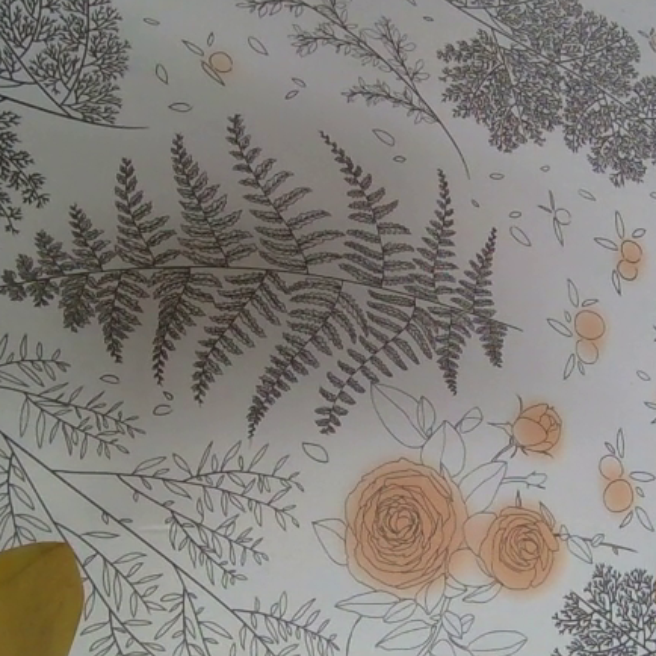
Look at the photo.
Query: sideways and vertical correction to aim the gripper at the white cloth located at column 324, row 109 (centimetres)? Roughly is fine.
Result: 1 left, then 6 up
Query: how far in front of the tool tip is the white cloth located at column 324, row 109, along the approach
(Unit: centimetres) Roughly is fine. Number only.
Result: 14
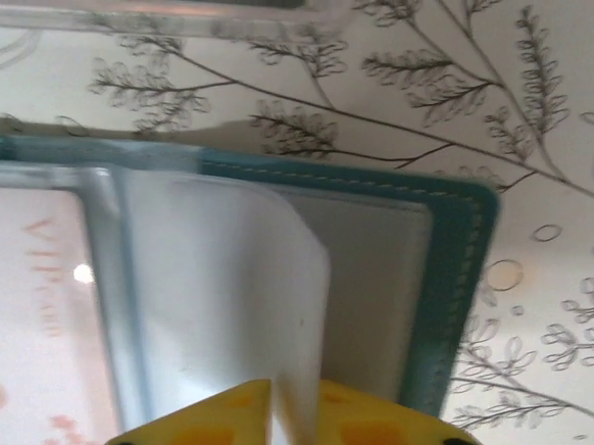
Query: sideways and vertical correction to aim the gripper at the pink card located at column 15, row 327 (centimetres)? Roughly is fine.
Result: 7 left, then 1 up
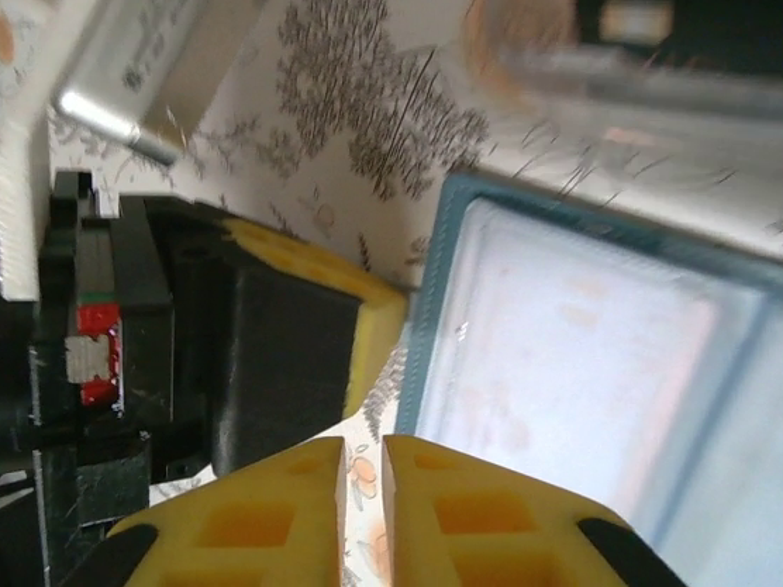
Query: sideways and vertical correction to aim the gripper at the grey flat card (centimetres)? Roughly is fine.
Result: 4 left, then 6 up
